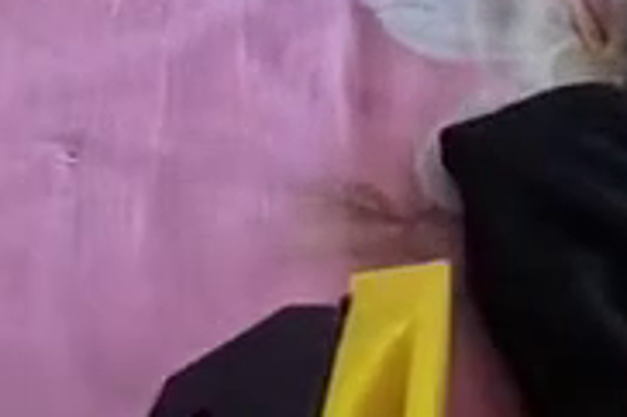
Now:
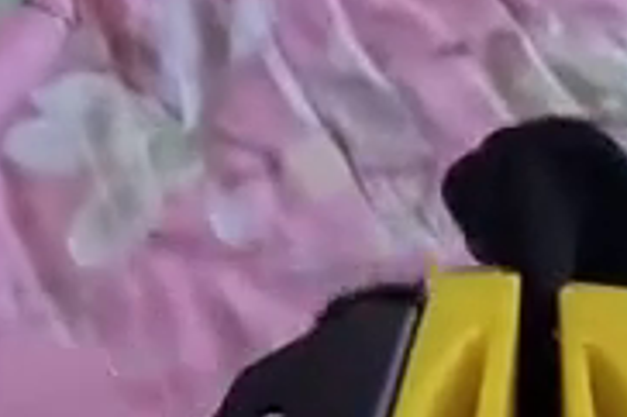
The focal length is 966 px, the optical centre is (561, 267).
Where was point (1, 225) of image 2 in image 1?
[335, 100]
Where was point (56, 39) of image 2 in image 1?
out of view
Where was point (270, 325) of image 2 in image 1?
out of view
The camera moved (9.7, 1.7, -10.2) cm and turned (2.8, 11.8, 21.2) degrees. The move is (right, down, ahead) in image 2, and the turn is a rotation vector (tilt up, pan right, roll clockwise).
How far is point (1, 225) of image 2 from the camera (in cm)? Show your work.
Match in image 1: (335, 100)
Lens distortion: too large to triangulate
Depth ≈ 33.7 cm
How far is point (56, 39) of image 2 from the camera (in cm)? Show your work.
Match in image 1: out of view, so can't triangulate
Depth ≈ 40.0 cm
